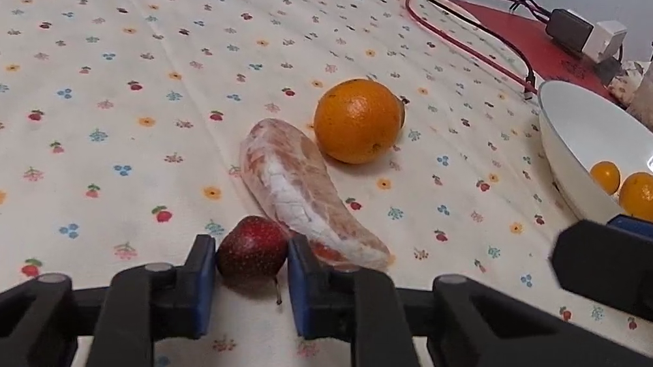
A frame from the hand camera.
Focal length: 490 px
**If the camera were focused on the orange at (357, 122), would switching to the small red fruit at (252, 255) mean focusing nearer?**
yes

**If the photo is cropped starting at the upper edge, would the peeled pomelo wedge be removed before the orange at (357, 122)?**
no

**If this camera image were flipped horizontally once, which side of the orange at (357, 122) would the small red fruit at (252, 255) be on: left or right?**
right

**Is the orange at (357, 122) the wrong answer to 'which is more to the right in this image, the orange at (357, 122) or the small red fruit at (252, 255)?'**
no

